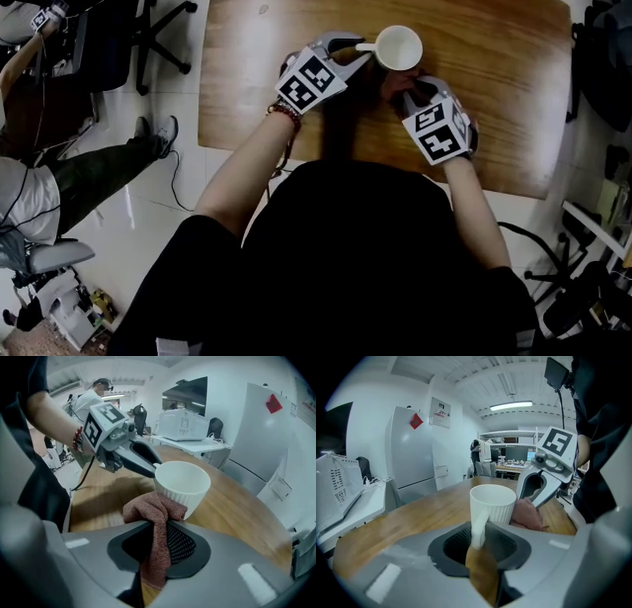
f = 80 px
**Question:** Determine whether the point at x=115, y=428 is located at a distance greater than 6 centimetres from the camera. Answer yes or no.
**Answer:** Yes

**Question:** Quick one: depth of the white appliance at x=182, y=424? Reply in plain English.
**Answer:** Its depth is about 49.9 centimetres.

**Question:** Is the point at x=181, y=429 further away from the camera than the point at x=188, y=451? Answer yes or no.
**Answer:** Yes

**Question:** How far is the white appliance at x=182, y=424 located from the point at x=155, y=432? Reply in plain English.
**Answer:** 229.5 centimetres

**Question:** Along the viewing direction, how far away is the point at x=155, y=432? Reply in plain English.
**Answer:** About 239.1 centimetres.

**Question:** Give me the range from the camera to the point at x=106, y=522. Reply in plain English.
**Answer:** 14.6 centimetres or so.

**Question:** Check whether the distance from the camera to the point at x=95, y=519 is below 24 centimetres. Answer yes or no.
**Answer:** Yes

